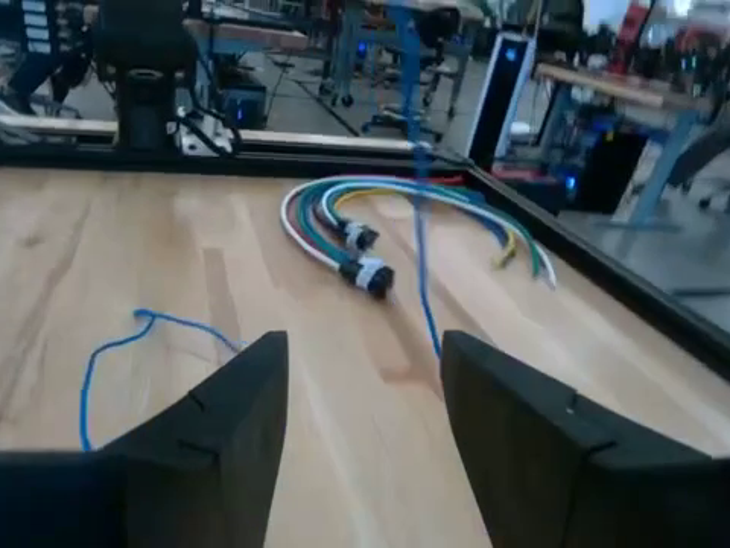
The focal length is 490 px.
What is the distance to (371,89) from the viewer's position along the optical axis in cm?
485.5

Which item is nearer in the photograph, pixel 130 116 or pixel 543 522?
pixel 543 522

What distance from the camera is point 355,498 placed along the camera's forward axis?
20.5cm

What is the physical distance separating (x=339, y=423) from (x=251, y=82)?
2.401 meters

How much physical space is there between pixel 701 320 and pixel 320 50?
483.0 centimetres

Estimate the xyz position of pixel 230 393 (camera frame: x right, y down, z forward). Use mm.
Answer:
(-20, 18, 71)

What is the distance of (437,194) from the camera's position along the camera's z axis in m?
0.534

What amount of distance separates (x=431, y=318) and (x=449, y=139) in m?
3.561

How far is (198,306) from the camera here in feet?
0.974

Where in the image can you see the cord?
[420, 223]

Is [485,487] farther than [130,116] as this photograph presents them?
No

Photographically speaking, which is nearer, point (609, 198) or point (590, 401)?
point (590, 401)

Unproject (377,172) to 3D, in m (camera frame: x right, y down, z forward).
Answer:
(0.013, -0.116, 0.561)

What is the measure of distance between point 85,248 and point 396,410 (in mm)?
242

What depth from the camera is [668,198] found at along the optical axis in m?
3.646

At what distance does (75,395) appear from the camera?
0.219 meters

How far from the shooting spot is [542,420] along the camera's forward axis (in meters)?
0.069

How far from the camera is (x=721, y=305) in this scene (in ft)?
7.499
